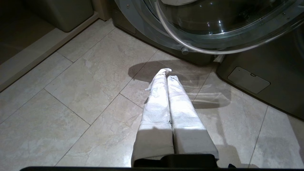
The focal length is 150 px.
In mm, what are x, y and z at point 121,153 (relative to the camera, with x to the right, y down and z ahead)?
(-137, 280, 669)

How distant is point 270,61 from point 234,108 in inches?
10.91

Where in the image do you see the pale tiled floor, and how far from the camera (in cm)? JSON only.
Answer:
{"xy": [71, 102], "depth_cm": 76.8}

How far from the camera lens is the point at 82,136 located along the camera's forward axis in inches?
27.28

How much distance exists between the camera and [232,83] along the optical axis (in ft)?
2.73

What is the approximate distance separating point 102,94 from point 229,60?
0.65 metres

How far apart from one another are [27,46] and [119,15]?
0.55 metres

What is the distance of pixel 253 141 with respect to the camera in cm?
71.8

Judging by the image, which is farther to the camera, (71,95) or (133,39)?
(133,39)

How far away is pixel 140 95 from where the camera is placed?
0.81m

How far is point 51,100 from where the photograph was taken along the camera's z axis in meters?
0.77

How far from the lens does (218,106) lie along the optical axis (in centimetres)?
79.5

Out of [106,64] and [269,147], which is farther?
[106,64]

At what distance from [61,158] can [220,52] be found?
2.360 feet

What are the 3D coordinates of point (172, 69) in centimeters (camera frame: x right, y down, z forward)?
(11.1, -10.8, 89.7)

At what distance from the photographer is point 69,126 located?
2.338 feet

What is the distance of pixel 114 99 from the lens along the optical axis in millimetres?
785
